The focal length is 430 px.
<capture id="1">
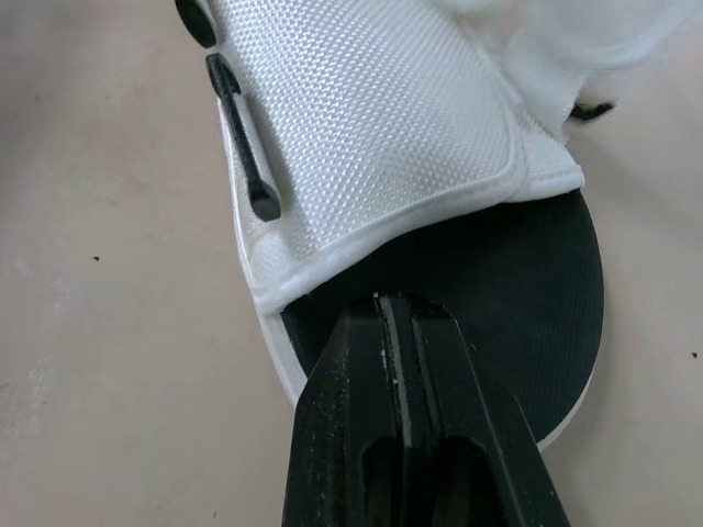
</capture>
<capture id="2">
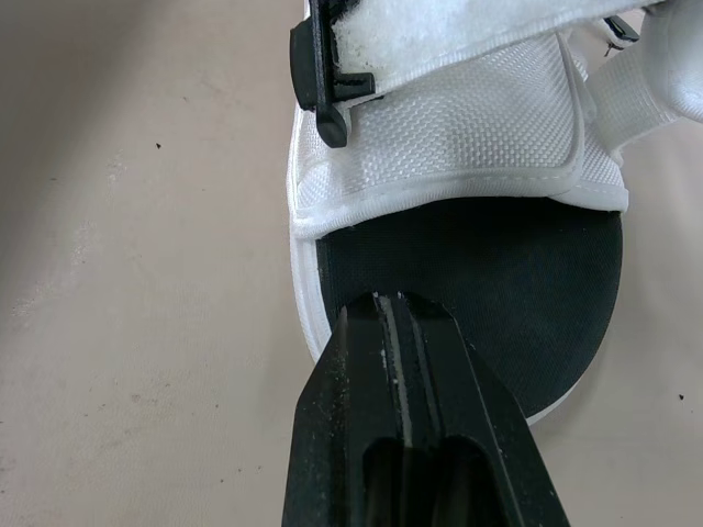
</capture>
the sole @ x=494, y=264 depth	11.4 cm.
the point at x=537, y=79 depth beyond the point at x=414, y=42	3.6 cm.
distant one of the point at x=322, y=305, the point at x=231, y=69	The point at x=231, y=69.
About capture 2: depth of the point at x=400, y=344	6.8 cm.
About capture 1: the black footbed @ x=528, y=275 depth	11.6 cm.
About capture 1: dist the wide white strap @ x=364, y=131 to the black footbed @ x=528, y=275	6.0 cm.
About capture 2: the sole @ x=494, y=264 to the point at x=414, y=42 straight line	6.0 cm.
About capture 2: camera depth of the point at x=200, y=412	10.4 cm.
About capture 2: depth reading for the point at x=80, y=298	10.8 cm.
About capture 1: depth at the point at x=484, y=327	10.6 cm.
